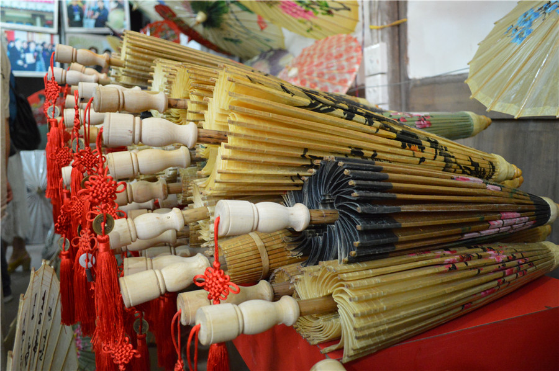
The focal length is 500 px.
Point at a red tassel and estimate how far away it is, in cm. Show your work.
Position in the image: (107, 295)
Edge pixels: (104, 234), (110, 342)
Size in pixels = √((110 - 104)² + (342 - 234)²) = 108 px
Real size ≈ 15.6 cm
Depth = focal length · real size / size in pixels = 500 · 15.6 / 108 = 72.2 cm
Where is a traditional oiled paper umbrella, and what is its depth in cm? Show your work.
Position in the image: (444, 122)
Edge pixels: (382, 113), (487, 126)
Size in pixels = √((487 - 382)² + (126 - 113)²) = 106 px
Real size ≈ 22.9 cm
Depth = focal length · real size / size in pixels = 500 · 22.9 / 106 = 108.0 cm
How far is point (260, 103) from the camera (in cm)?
74.7
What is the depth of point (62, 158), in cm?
96.0
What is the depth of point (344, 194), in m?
0.73
